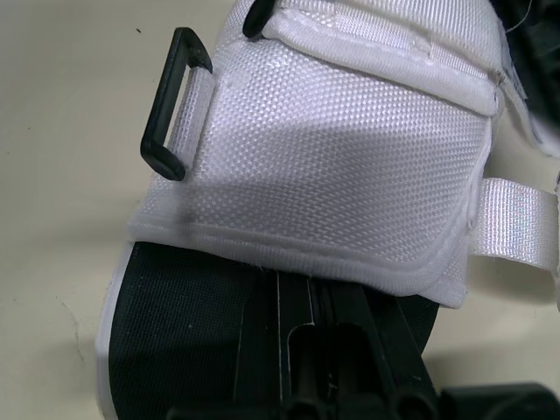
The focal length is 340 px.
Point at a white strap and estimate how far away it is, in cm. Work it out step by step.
Pixel: (516, 229)
Endpoints: (511, 259), (529, 187)
Size in pixels = √((529 − 511)² + (259 − 187)²) = 74 px
True size ≈ 2.4 cm
Distance from the camera = focal length × true size ÷ size in pixels = 340 × 2.4 ÷ 74 = 11.0 cm
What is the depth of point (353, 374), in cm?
6.2
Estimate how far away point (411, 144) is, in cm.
7.8
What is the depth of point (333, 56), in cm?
7.6
